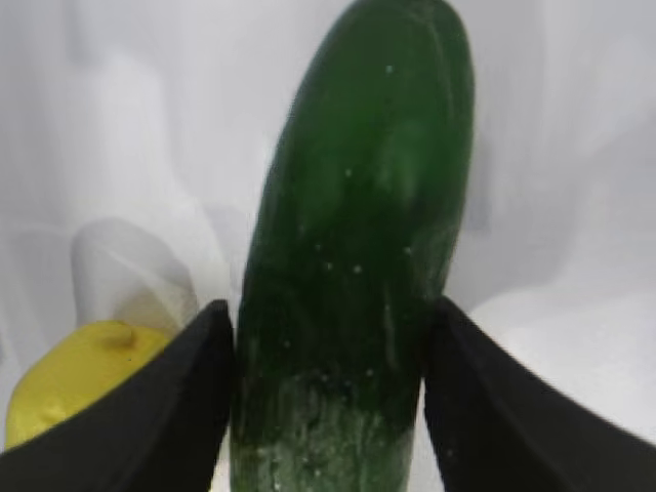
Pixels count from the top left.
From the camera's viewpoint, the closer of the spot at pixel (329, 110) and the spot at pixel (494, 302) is the spot at pixel (329, 110).
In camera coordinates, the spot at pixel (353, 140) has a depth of 87mm.
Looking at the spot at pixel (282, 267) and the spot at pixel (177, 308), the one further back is the spot at pixel (177, 308).
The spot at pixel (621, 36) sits 102mm from the camera.
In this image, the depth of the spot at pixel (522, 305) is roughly 123mm.
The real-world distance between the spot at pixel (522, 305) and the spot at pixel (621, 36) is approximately 62mm.
